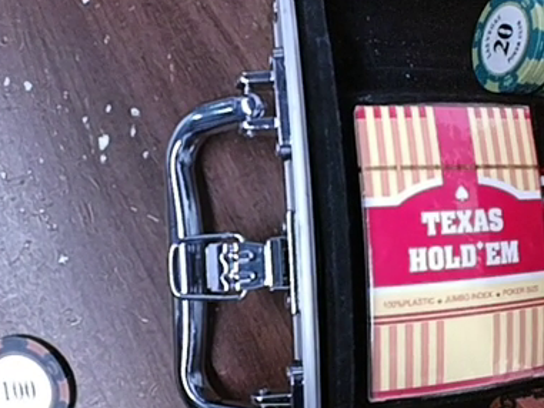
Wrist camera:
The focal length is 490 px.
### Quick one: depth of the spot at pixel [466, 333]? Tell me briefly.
It's roughly 13.9 cm from the lens.

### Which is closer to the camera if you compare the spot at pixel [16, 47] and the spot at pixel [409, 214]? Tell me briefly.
Should be the spot at pixel [409, 214].

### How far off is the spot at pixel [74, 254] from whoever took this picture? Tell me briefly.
The spot at pixel [74, 254] sits about 15.8 cm away.

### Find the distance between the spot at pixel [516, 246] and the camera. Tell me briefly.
Approximately 14.4 cm.

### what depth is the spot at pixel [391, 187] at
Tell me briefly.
I'd estimate 14.4 cm.

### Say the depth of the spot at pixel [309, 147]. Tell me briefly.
13.7 cm from the camera.

